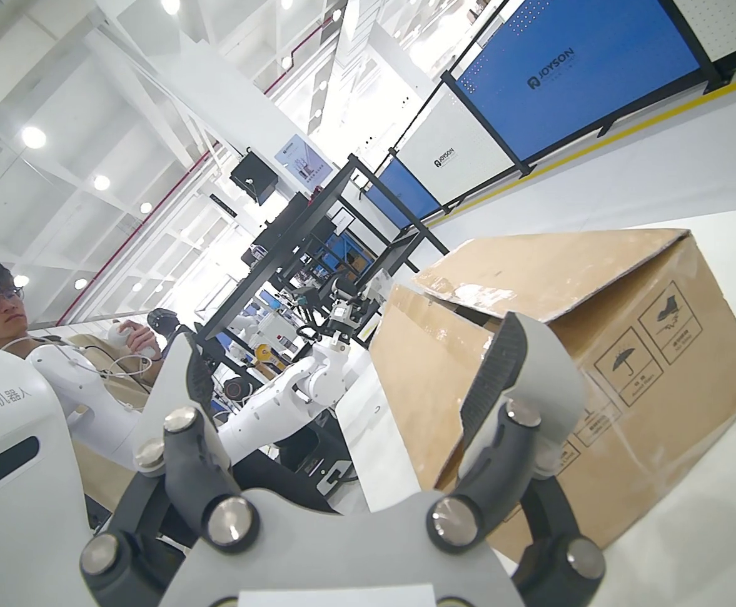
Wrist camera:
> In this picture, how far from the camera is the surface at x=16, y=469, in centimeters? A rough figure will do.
25 cm
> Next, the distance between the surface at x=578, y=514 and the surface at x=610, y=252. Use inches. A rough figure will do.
7 in
